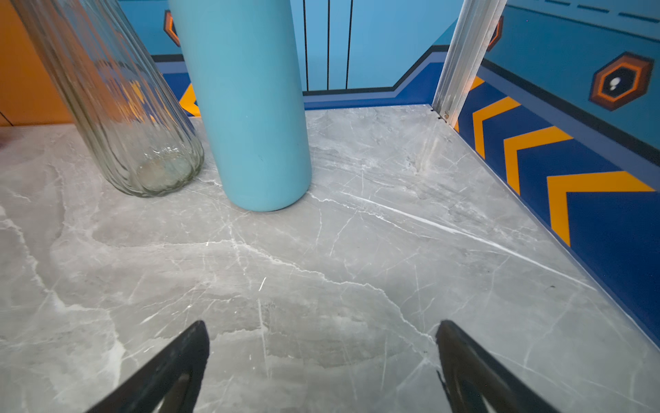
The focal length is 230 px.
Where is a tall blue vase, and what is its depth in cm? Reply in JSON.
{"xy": [237, 38], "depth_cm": 14.6}
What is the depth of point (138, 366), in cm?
15.7
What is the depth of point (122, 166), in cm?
23.7
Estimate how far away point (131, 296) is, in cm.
18.8
